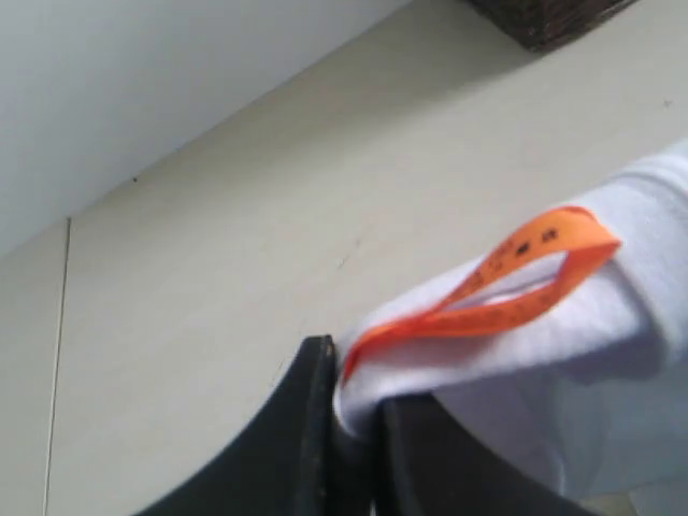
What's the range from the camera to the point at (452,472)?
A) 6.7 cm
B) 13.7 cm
A
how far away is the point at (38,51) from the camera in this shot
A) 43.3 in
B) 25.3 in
B
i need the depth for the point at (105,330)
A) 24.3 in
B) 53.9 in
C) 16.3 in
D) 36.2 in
A
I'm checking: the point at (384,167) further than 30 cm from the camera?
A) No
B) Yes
B
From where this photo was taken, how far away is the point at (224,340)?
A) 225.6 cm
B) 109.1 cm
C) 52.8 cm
C
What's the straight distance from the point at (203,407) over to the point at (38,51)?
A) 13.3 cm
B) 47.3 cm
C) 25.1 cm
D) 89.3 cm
B
